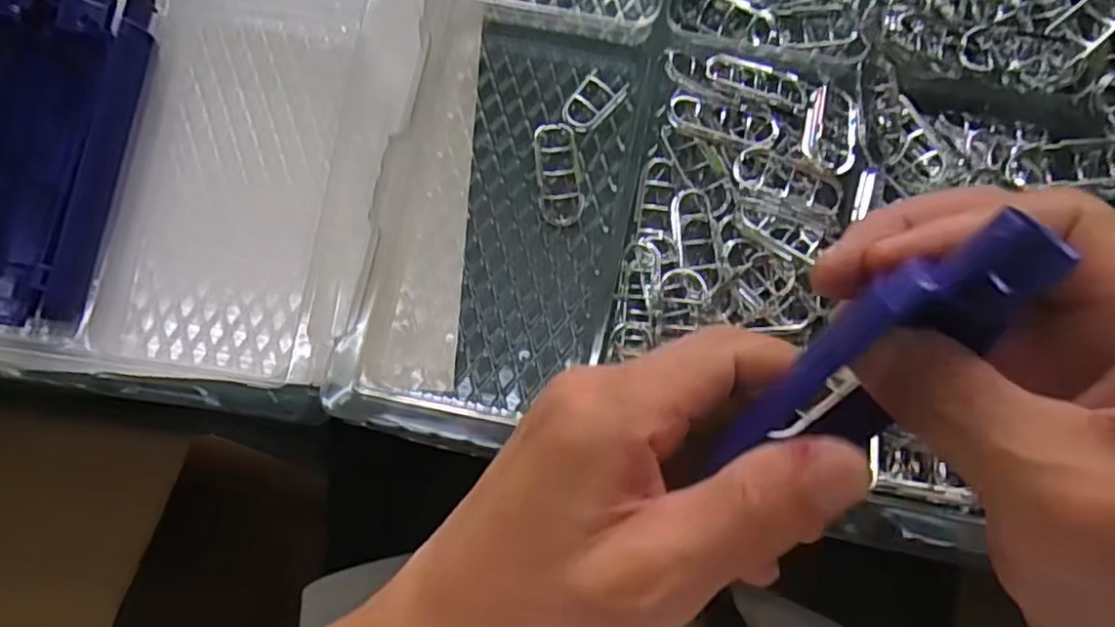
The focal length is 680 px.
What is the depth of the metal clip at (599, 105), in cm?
35.4
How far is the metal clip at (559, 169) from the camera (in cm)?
34.5
